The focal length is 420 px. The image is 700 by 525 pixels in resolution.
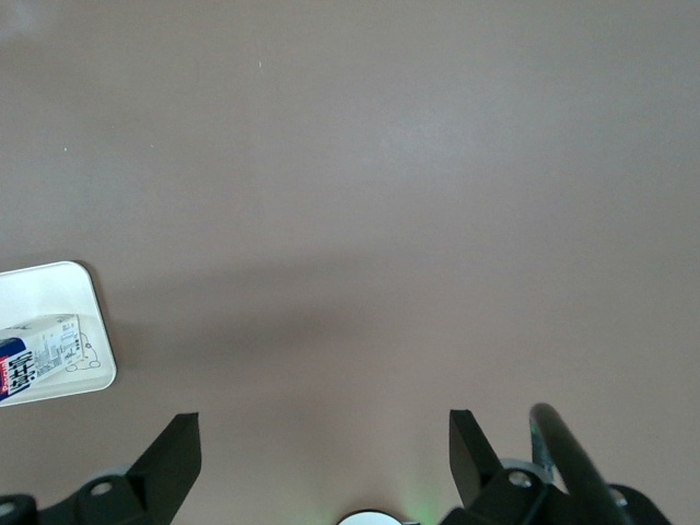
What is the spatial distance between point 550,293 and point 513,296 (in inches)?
2.31

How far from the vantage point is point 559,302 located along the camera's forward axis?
667 mm

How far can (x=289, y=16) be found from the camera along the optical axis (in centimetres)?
60.3

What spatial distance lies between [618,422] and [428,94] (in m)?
0.618

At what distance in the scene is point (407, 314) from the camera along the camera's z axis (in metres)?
0.675

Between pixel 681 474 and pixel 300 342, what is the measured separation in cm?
68.4

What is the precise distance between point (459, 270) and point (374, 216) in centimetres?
15.8

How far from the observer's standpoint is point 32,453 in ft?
2.394

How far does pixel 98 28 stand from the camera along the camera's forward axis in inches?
24.05

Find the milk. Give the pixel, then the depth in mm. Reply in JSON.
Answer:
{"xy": [38, 357], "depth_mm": 592}

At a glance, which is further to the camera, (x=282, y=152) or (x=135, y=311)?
(x=135, y=311)

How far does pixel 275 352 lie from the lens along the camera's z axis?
69.0 cm

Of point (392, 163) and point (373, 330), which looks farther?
point (373, 330)

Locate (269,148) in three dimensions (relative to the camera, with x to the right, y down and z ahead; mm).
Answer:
(-125, -174, 635)

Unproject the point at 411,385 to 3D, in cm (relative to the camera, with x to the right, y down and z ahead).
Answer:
(9.7, 20.0, 69.6)

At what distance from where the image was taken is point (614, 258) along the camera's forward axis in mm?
653

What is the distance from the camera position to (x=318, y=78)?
2.023 ft
